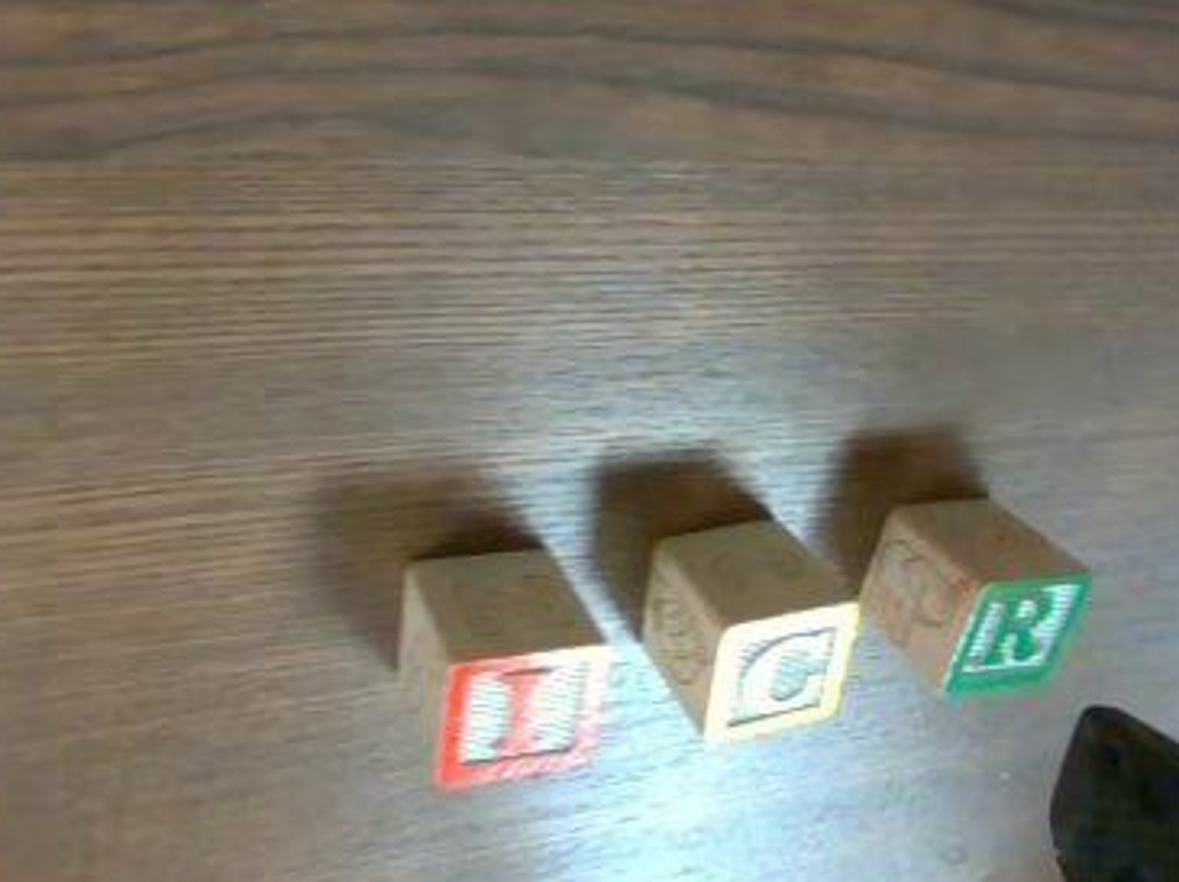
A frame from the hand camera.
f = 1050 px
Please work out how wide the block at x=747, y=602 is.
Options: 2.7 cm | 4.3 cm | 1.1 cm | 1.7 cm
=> 4.3 cm
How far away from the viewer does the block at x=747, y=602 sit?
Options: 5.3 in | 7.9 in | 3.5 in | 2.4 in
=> 7.9 in
